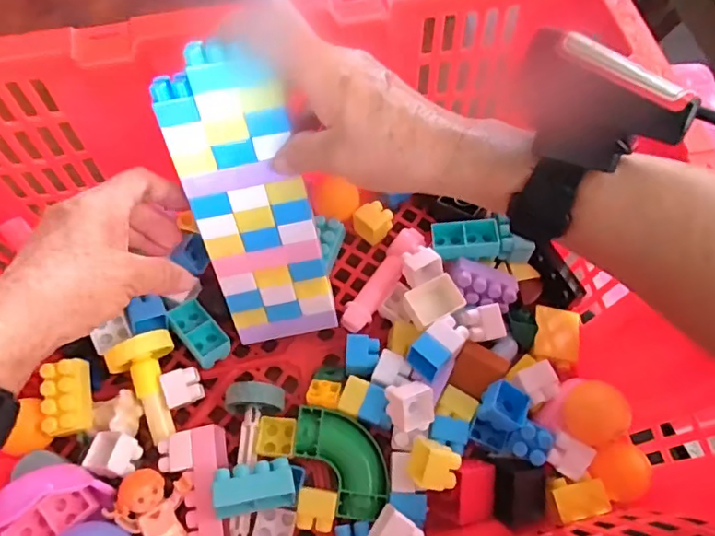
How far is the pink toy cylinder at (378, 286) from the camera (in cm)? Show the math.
Edge pixels: (418, 232), (346, 329)
Actual span ~ 8.9 cm
Span in pixels = sqrt((418 - 346)**2 + (329 - 232)**2) = 121 px
Focal length ~ 540 px
Distance = focal length * actual span / span in pixels = 540 * 8.9 / 121 = 39.7 cm
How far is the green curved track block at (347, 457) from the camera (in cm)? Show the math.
Edge pixels: (300, 406), (377, 515)
Actual span ~ 8.6 cm
Span in pixels = sqrt((377 - 300)**2 + (515 - 406)**2) = 133 px
Distance = focal length * actual span / span in pixels = 540 * 8.6 / 133 = 34.9 cm
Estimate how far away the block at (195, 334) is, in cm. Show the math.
Edge pixels: (177, 305), (221, 360)
Actual span ~ 5.1 cm
Span in pixels = sqrt((221 - 177)**2 + (360 - 305)**2) = 70 px
Distance = focal length * actual span / span in pixels = 540 * 5.1 / 70 = 39.3 cm
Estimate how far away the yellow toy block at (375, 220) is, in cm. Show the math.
Edge pixels: (381, 202), (356, 233)
Actual span ~ 3.1 cm
Span in pixels = sqrt((381 - 356)**2 + (233 - 202)**2) = 40 px
Distance = focal length * actual span / span in pixels = 540 * 3.1 / 40 = 41.9 cm
